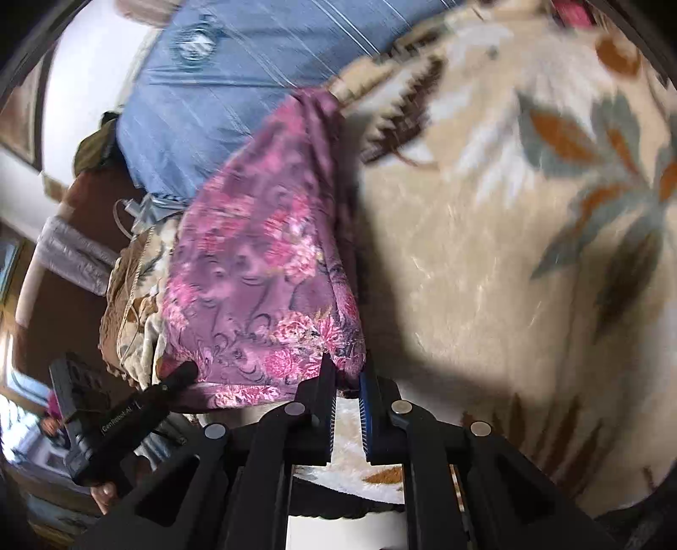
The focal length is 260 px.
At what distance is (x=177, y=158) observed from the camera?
1.612 feet

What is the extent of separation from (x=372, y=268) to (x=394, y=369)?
2.34 inches

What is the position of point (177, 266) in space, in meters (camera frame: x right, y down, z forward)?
(-0.153, -0.021, 0.204)

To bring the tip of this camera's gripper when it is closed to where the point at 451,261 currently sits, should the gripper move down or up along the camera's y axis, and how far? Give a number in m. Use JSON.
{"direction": "up", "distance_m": 0.050}

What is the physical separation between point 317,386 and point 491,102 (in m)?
0.19

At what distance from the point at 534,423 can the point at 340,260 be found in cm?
11.8

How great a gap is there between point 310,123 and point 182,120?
0.49 metres

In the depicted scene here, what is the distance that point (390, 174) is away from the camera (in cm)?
15.9

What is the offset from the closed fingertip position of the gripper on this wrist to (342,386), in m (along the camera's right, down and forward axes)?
(-0.001, 0.006, -0.021)

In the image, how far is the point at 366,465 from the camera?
127 mm

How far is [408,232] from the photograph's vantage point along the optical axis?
140 millimetres

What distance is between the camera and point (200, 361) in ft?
0.62

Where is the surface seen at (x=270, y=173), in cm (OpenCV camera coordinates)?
(-5.6, -8.8, 17.9)

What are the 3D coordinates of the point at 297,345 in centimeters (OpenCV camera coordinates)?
(-2.4, 2.9, 13.3)

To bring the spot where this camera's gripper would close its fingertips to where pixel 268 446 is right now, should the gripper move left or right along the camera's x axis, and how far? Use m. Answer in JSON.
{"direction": "left", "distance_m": 0.021}

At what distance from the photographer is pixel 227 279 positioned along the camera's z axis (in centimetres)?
16.8

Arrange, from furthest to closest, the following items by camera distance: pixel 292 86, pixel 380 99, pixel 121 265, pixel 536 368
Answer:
pixel 121 265
pixel 292 86
pixel 380 99
pixel 536 368

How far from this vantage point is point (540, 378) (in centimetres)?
7.9

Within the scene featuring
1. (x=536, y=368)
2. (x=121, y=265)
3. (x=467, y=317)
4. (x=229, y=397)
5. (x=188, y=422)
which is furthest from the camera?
(x=121, y=265)

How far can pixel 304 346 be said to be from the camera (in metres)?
0.13

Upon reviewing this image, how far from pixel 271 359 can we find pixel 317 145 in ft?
0.48

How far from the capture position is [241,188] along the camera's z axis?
0.649 ft

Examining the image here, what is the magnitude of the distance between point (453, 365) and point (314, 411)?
67mm

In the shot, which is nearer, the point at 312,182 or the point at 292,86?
the point at 312,182

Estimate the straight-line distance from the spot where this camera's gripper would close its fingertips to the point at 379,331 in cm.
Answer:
2.5

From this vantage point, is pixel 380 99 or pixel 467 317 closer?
pixel 467 317
